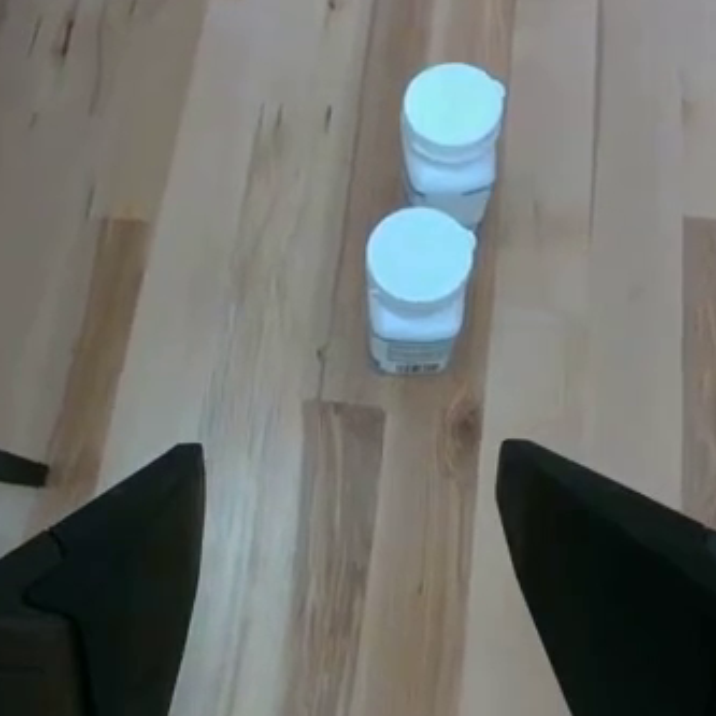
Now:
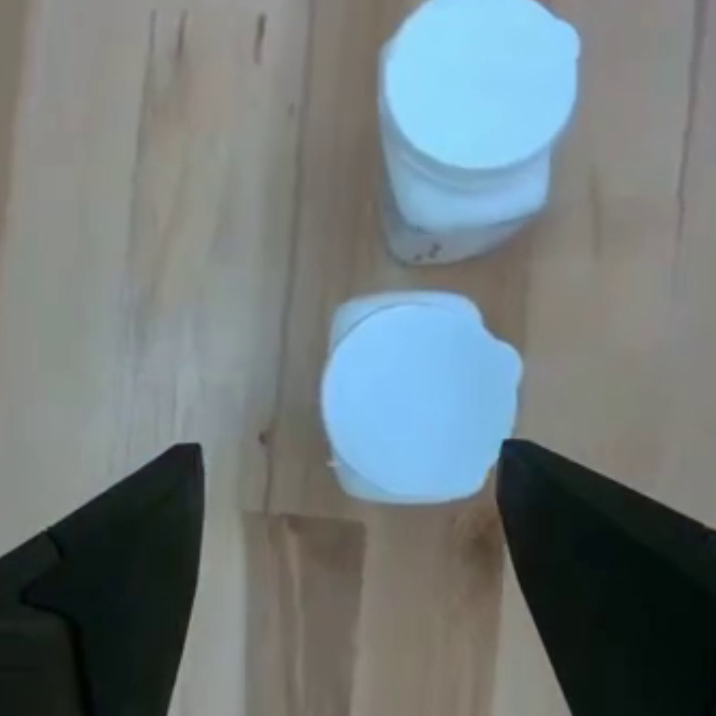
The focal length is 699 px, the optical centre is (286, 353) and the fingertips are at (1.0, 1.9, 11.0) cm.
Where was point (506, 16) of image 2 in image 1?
[465, 75]
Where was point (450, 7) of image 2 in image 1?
[436, 71]
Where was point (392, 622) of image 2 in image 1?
[403, 477]
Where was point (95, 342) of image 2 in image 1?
[211, 291]
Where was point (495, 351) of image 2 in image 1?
[462, 237]
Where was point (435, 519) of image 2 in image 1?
[434, 406]
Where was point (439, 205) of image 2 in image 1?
[434, 177]
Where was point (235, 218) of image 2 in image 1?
[307, 219]
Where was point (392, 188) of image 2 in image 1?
[408, 172]
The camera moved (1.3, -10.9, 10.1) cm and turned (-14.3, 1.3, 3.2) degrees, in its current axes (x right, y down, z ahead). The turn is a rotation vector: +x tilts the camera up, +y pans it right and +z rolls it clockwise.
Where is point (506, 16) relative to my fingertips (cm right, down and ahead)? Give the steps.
Match in image 1: (465, 75)
Lens distortion: small
Without the rotation = (465, 75) rotated by (14.3, -1.3, -3.2) degrees = (450, -163)
Parallax in y = -163 - 16 = -179 px
Pixels from centre = -163 - 353 = -516 px
Depth = (focal length * move down - pixels from centre * move ahead) / parallax = (699 * (-10.9) - (-516) * 10.1) / (-179) = (-7619.1 - (-5211.6)) / (-179) = -2407.5 / (-179) = 13.4 cm
Right of the camera = (x - centre x) * depth / focal length = (506 - 286) * 13.4 / 699 = 4.2 cm
Down from the camera = (y - centre y) * depth / focal length = (16 - 353) * 13.4 / 699 = -6.5 cm
From the fingertips = (right, down, depth) - fingertips = (4.2, -6.5, 13.4) - (1.0, 1.9, 11.0) = (3.2, -8.4, 2.4) cm
Would the fingertips close on that exact spot? no
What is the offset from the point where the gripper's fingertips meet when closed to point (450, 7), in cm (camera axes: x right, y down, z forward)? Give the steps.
Match in image 1: (436, 71)
Lens distortion: small
Without the rotation = (436, 71) rotated by (14.3, -1.3, -3.2) degrees = (417, -167)
Parallax in y = -167 - 7 = -174 px
Pixels from centre = -167 - 353 = -520 px
Depth = (focal length * move down - pixels from centre * move ahead) / parallax = (699 * (-10.9) - (-520) * 10.1) / (-174) = (-7619.1 - (-5252)) / (-174) = -2367.1 / (-174) = 13.6 cm
Right of the camera = (x - centre x) * depth / focal length = (450 - 286) * 13.6 / 699 = 3.2 cm
Down from the camera = (y - centre y) * depth / focal length = (7 - 353) * 13.6 / 699 = -6.7 cm
From the fingertips = (right, down, depth) - fingertips = (3.2, -6.7, 13.6) - (1.0, 1.9, 11.0) = (2.2, -8.6, 2.6) cm
Would the fingertips close on that exact spot? no
